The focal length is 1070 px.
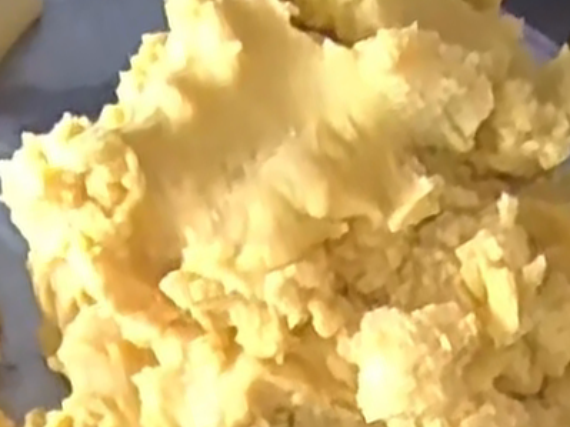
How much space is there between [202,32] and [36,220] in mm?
94

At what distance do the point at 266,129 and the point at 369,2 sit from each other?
0.068 meters

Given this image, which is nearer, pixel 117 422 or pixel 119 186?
pixel 119 186

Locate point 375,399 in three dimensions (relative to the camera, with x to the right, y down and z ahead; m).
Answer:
(0.032, 0.065, 0.372)

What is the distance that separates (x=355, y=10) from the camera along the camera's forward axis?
1.410ft

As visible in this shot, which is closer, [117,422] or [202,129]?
[202,129]

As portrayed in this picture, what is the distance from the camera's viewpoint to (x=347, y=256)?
1.330 feet

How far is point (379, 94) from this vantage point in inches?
15.90

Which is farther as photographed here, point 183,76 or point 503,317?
point 183,76

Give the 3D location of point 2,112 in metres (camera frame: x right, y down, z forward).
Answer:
(-0.169, -0.060, 0.654)

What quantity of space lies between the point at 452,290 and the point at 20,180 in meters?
0.165

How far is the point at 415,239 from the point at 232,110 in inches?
3.41

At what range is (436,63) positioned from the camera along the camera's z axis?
0.394m

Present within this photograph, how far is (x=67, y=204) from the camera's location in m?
0.391

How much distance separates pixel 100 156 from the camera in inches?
15.00

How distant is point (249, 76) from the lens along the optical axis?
41.0 cm

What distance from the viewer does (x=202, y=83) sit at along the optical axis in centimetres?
40.8

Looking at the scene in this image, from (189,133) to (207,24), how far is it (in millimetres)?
42

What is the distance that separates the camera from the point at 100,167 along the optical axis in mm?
382

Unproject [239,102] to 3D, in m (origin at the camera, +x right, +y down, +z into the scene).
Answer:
(-0.017, -0.042, 0.408)

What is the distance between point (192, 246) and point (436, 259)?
0.091m
